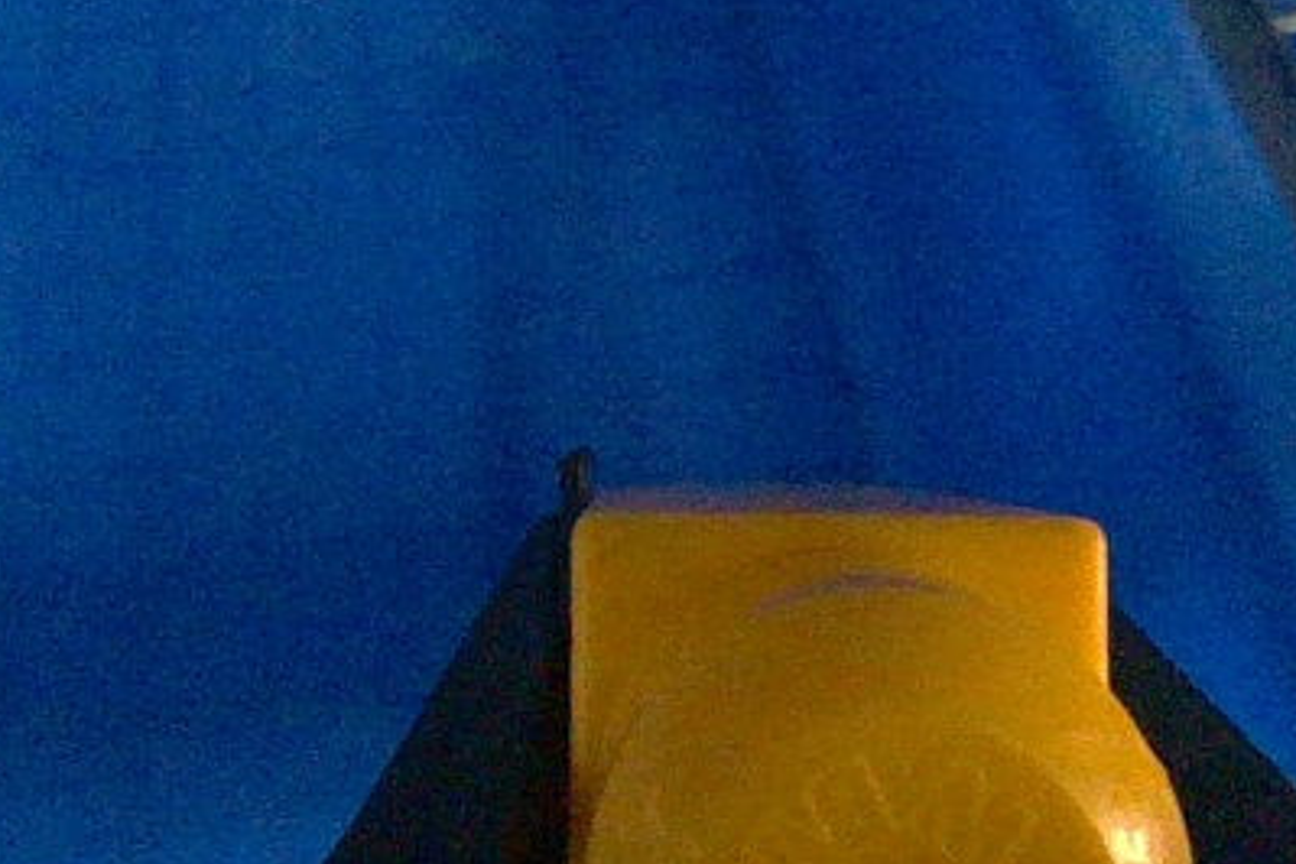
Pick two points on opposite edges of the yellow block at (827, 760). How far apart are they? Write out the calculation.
Actual size ≈ 3.0 cm
Opposite edges: (573, 760), (1154, 760)
Apparent size = 1154 - 573 = 581 px
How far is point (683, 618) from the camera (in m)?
0.074
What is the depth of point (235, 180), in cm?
38.4
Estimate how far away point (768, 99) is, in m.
0.391
